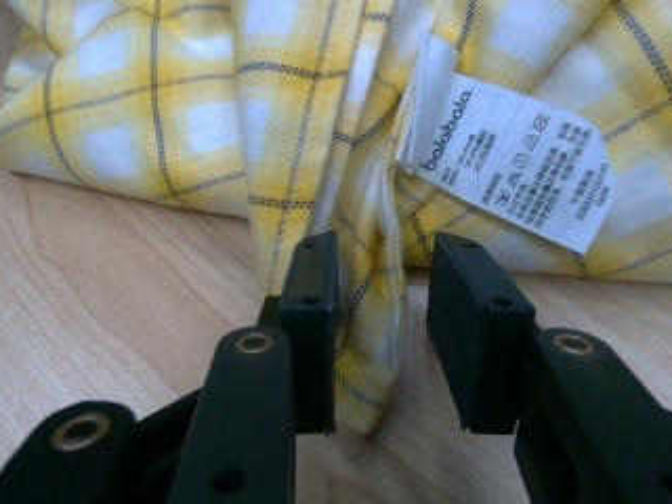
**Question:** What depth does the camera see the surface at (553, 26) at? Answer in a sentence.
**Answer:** The z-distance from the camera to the surface at (553, 26) is 3.8 inches.

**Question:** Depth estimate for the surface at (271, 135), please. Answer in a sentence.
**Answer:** The camera's distance to the surface at (271, 135) comes out to 4.2 inches.

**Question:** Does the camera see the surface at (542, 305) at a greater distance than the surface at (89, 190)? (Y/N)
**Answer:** N

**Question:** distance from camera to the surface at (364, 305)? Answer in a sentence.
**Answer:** The range from the camera to the surface at (364, 305) is 4.1 inches.

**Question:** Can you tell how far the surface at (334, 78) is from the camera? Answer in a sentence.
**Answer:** The camera is separated from the surface at (334, 78) by 4.0 inches.

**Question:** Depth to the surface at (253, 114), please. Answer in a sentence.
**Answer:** Relative to the camera, the surface at (253, 114) sits at a depth of 4.2 inches.

